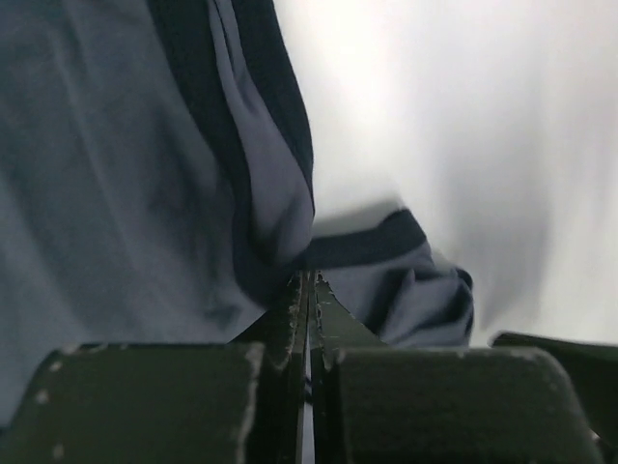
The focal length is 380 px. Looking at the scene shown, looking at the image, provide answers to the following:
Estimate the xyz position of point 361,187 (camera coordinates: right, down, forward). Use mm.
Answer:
(25, -19, 175)

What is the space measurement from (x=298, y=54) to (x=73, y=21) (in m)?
0.073

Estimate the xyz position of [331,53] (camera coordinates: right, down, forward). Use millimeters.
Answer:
(9, -68, 149)

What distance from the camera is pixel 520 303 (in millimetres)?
246

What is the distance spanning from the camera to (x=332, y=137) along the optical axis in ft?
0.531

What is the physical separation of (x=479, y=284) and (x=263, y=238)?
0.478 ft

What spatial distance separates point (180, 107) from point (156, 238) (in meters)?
0.047

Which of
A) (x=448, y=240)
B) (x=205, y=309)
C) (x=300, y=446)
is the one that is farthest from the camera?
(x=448, y=240)

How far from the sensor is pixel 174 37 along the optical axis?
12.1cm

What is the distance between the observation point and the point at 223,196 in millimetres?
141

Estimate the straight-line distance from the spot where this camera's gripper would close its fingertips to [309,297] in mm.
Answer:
35

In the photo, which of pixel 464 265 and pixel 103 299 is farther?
pixel 464 265

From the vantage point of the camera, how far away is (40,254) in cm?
13.2

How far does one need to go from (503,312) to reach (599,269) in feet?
0.266

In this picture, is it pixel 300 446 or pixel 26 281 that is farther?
pixel 26 281

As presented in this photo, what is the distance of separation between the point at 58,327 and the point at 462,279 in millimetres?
183

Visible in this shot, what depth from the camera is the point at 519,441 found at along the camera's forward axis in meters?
0.030

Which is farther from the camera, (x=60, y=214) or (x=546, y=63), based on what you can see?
(x=546, y=63)

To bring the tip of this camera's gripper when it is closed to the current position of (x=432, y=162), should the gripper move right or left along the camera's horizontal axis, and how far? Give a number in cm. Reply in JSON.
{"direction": "right", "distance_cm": 6.1}

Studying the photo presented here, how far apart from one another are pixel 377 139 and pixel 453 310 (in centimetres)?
10.0

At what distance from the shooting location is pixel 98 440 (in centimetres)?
3.1

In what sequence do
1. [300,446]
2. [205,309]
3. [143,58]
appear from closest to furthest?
[300,446] < [143,58] < [205,309]

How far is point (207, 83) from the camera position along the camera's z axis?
12.7 cm

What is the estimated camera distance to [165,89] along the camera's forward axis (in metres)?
0.126

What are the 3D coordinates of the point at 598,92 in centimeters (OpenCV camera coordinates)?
(15.3, -7.0, 19.8)

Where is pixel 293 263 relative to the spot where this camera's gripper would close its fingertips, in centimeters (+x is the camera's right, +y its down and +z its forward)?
(-0.4, -0.3, 0.4)

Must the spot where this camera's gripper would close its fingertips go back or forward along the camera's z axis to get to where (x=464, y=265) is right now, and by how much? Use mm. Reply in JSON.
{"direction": "forward", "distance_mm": 65}
